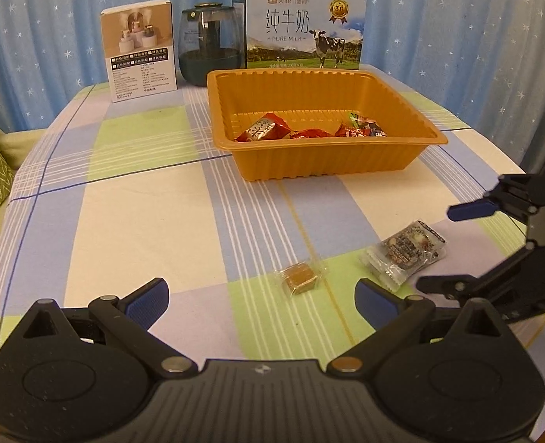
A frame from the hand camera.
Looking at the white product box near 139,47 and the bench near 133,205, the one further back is the white product box.
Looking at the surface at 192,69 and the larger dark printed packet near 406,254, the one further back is the surface at 192,69.
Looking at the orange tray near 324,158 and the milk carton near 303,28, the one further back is the milk carton.
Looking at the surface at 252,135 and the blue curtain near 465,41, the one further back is the blue curtain near 465,41.
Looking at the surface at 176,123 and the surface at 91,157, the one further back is the surface at 176,123.
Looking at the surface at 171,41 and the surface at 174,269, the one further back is the surface at 171,41.
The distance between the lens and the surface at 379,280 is 23 cm.
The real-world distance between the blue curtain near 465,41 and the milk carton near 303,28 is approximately 66 cm.
